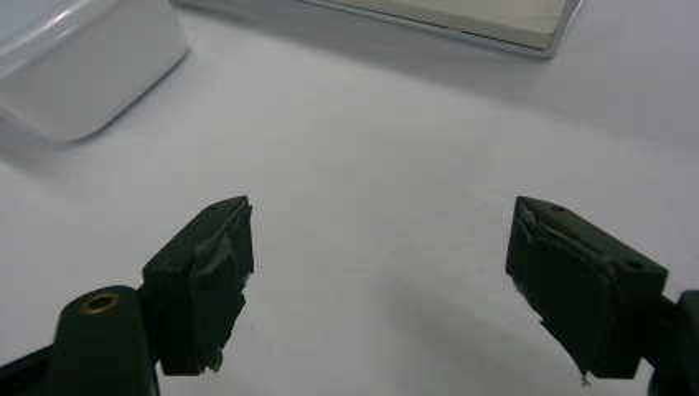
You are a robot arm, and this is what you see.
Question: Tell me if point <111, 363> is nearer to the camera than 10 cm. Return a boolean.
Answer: true

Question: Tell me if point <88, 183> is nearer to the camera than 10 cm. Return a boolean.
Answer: false

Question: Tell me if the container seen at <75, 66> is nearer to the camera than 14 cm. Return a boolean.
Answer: false

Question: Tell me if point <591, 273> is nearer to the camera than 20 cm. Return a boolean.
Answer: true

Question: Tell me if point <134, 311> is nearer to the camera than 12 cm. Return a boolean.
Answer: true

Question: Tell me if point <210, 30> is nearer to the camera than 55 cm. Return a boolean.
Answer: true

